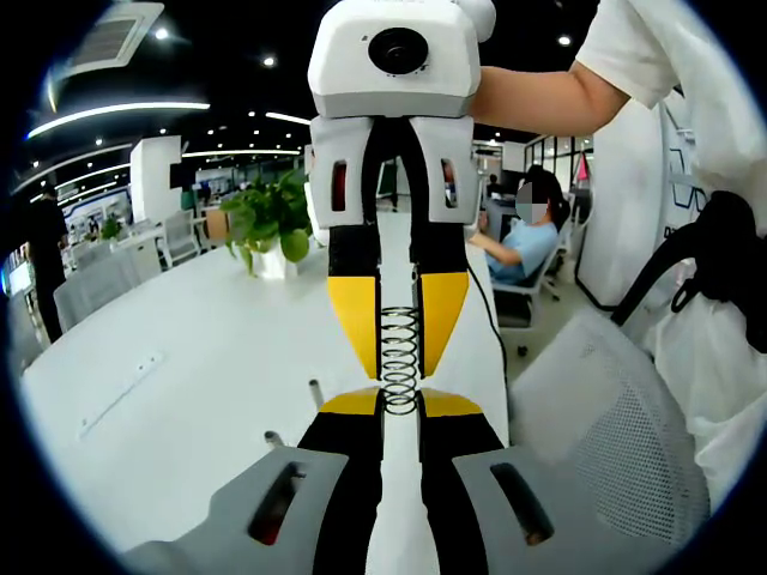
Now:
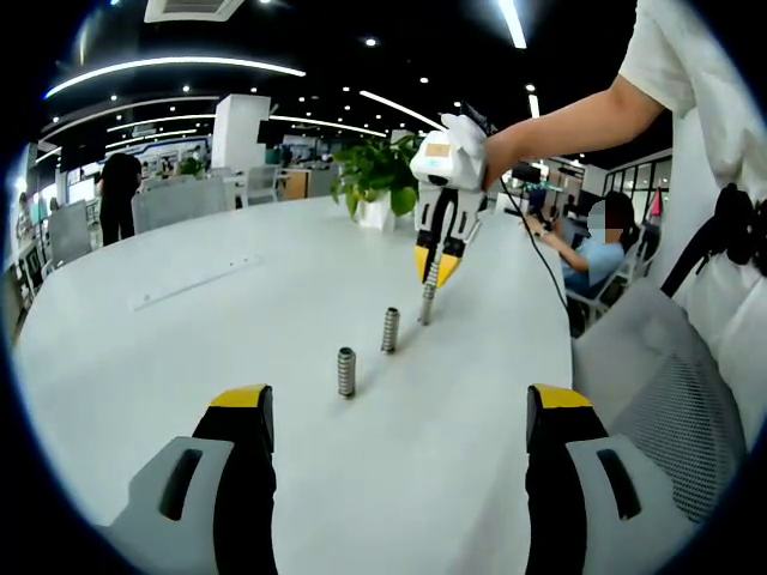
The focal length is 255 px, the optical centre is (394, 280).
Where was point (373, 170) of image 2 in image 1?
[256, 220]
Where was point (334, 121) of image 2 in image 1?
[247, 148]
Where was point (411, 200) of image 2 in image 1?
[304, 243]
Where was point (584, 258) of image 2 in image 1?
[514, 250]
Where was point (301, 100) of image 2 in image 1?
[210, 132]
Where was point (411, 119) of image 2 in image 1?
hidden
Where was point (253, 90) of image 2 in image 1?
[162, 131]
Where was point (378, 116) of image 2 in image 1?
[288, 135]
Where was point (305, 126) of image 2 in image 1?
[218, 158]
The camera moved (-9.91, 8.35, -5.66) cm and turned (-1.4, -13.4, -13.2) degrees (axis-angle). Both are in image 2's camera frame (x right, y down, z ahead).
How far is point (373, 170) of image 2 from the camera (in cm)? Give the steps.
In image 1: (256, 220)
Lens distortion: too large to triangulate
Depth by eye ≈ 66.7 cm
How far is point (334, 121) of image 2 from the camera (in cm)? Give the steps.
In image 1: (247, 148)
Lens distortion: too large to triangulate
Depth by eye ≈ 553.3 cm
